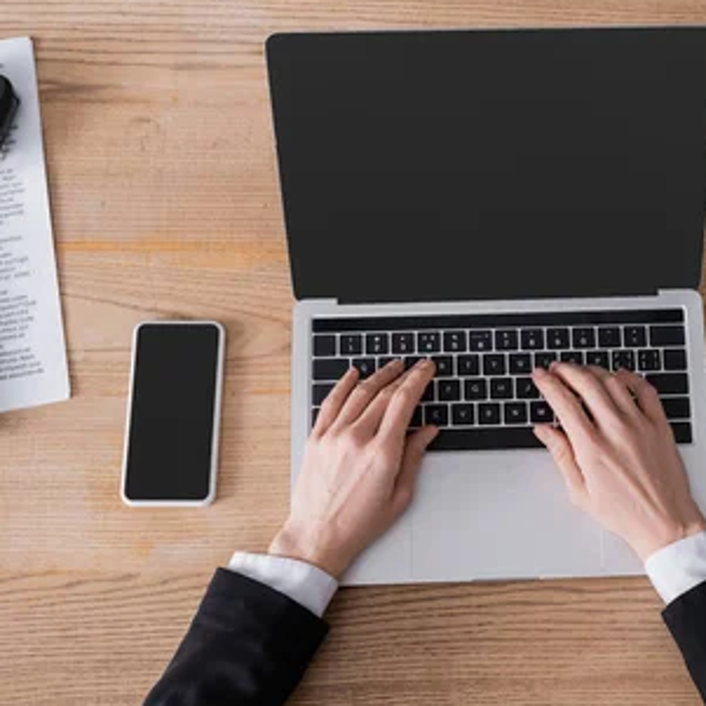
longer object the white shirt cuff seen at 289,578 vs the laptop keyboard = The laptop keyboard
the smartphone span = 13.6 centimetres
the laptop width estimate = 29.5 centimetres
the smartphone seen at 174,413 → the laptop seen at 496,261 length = 26.3 centimetres
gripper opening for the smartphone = 6.6 centimetres
